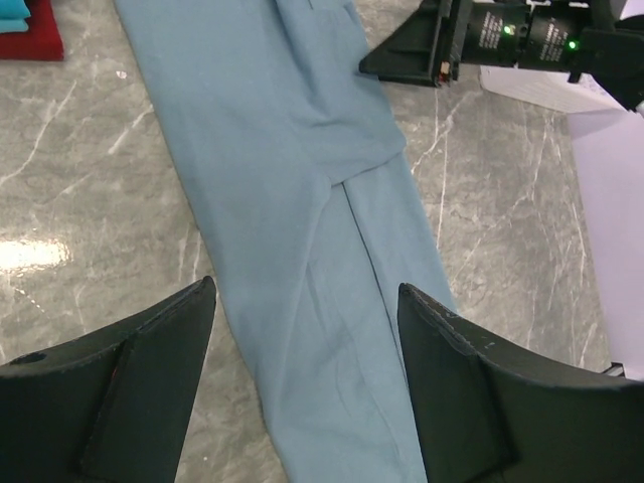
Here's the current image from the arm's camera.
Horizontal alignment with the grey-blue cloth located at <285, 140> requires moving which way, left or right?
Left

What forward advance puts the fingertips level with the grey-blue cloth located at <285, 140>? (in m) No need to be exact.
0.24 meters

